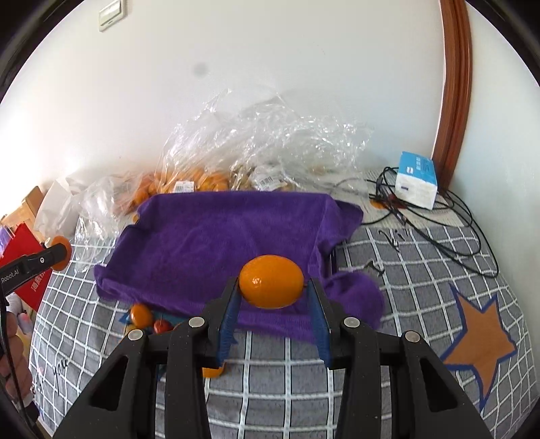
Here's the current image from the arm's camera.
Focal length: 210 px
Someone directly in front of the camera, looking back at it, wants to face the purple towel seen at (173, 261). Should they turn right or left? right
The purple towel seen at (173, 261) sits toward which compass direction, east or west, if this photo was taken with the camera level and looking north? west
